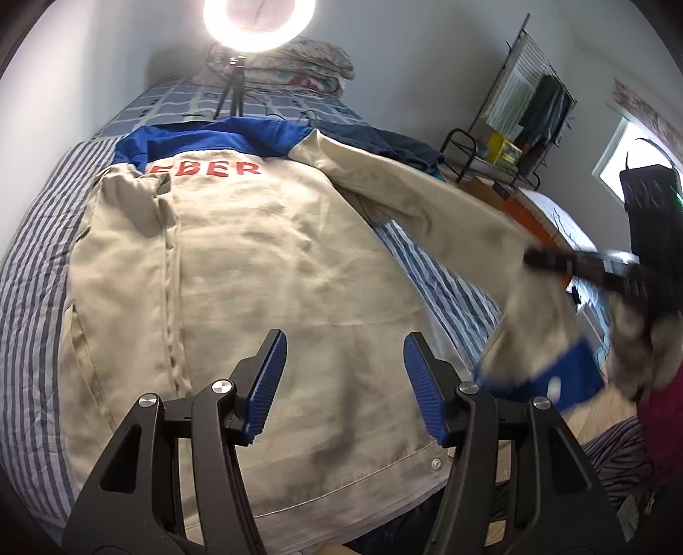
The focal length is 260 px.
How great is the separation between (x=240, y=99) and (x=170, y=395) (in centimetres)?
72.5

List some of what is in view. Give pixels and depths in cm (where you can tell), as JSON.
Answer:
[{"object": "ring light", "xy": [258, 21]}, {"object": "striped bed", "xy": [30, 265]}, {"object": "clothes rack", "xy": [529, 98], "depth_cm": 148.2}, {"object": "blue cuff", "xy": [555, 379]}]

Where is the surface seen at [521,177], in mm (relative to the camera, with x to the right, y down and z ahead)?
(2101, -1075, 2437)

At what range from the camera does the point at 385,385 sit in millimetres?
249

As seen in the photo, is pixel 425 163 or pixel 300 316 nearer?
pixel 300 316

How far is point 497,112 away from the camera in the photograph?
1555 millimetres

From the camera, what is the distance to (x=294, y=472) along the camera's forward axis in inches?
6.43

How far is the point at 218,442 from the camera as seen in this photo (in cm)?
5.4

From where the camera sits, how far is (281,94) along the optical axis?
977mm

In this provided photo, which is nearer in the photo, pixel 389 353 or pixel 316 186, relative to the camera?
pixel 389 353

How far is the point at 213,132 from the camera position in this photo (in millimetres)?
428

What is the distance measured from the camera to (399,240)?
0.422m

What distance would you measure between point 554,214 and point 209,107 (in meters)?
2.101

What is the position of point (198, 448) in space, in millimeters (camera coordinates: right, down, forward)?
(-39, 49, 51)

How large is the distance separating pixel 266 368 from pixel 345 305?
211 millimetres

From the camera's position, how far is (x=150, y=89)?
2.428ft

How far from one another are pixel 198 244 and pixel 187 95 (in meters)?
0.905

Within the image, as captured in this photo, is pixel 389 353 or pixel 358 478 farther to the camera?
pixel 389 353
